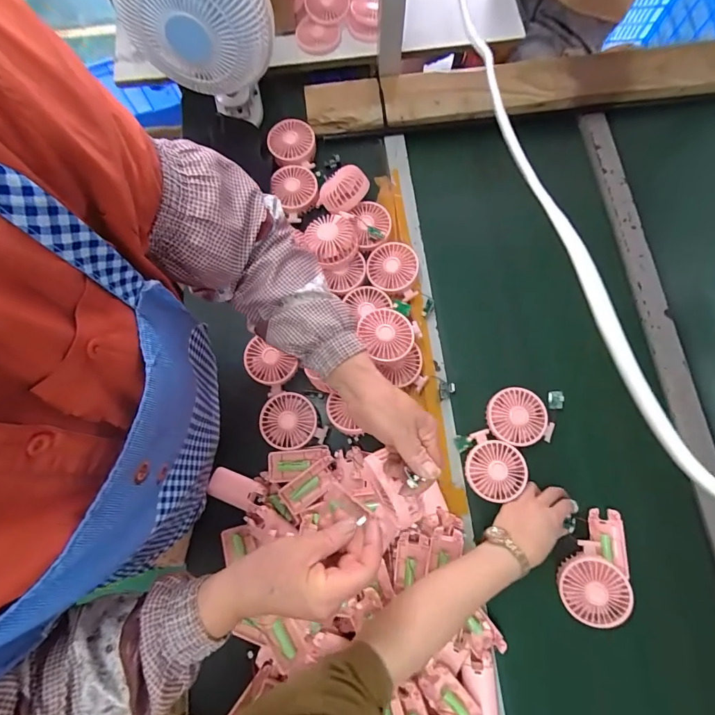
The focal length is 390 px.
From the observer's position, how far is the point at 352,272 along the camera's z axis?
675 millimetres

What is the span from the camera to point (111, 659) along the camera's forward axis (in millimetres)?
295

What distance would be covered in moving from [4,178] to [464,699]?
2.310 feet

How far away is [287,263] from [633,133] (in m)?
0.92

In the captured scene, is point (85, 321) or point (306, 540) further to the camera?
point (306, 540)

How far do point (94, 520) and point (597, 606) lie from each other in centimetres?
63.0

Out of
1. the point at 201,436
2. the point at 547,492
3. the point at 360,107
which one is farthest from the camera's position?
the point at 360,107

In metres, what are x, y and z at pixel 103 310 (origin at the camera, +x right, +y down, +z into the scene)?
(-0.153, -0.028, 0.236)

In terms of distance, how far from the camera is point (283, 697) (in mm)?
407

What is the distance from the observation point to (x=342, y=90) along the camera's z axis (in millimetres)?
760

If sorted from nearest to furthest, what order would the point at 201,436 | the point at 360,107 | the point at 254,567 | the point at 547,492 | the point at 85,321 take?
the point at 85,321 < the point at 254,567 < the point at 201,436 < the point at 547,492 < the point at 360,107

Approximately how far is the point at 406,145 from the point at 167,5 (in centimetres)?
43.7

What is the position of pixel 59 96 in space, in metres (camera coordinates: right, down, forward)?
(-0.149, -0.131, 0.195)

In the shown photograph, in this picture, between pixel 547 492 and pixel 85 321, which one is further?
pixel 547 492

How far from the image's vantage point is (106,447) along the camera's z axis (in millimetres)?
257

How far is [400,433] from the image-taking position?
361mm

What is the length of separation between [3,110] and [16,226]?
50 millimetres

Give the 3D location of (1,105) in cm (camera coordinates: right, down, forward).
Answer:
(-15.9, -11.2, 17.3)

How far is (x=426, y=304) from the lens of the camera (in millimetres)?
678

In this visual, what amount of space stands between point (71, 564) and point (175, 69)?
2.297ft

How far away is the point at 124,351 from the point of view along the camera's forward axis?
247mm

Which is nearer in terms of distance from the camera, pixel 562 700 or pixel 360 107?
pixel 562 700

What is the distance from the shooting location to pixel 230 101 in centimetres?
73.2
